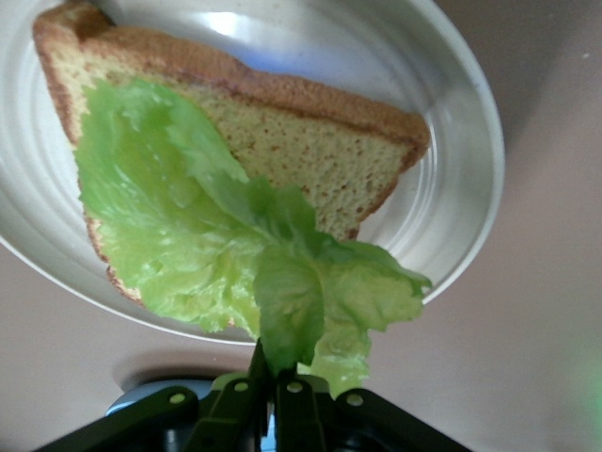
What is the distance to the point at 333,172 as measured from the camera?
0.121m

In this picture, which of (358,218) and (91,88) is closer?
(91,88)

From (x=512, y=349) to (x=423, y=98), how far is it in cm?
21.1

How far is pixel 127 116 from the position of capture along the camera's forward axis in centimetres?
10.6

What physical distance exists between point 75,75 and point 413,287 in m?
0.128

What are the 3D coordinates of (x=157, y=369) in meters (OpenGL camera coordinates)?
(-0.129, -0.126, -0.320)

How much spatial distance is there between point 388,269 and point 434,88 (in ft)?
0.206

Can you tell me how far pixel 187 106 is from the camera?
0.352ft

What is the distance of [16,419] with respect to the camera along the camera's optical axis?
485mm

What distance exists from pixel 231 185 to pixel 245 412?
69mm

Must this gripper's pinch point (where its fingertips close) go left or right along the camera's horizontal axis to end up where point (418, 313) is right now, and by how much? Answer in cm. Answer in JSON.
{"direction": "right", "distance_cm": 5.5}

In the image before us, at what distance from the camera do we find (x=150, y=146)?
11.0 centimetres

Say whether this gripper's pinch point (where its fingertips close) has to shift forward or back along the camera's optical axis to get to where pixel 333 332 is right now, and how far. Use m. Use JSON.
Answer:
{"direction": "back", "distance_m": 0.026}

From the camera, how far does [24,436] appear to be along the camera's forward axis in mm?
560

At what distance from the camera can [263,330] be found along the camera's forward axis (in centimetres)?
12.2

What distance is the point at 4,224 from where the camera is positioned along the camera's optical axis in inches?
5.79

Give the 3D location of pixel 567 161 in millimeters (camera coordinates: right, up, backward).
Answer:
(101, 25, -138)

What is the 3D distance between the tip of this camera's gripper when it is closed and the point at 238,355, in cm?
13.4

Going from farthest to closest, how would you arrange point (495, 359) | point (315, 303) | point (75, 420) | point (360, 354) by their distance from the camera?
point (75, 420) > point (495, 359) > point (360, 354) > point (315, 303)

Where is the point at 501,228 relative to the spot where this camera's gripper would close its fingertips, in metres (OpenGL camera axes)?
(0.102, 0.059, -0.003)

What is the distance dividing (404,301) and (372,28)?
3.64 inches

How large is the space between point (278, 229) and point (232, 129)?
35mm

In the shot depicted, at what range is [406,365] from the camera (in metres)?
0.282

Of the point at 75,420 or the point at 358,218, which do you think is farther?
the point at 75,420

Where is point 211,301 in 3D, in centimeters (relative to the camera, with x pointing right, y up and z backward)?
(-3.5, -2.8, -13.8)

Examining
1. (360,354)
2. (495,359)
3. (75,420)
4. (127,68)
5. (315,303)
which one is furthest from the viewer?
(75,420)
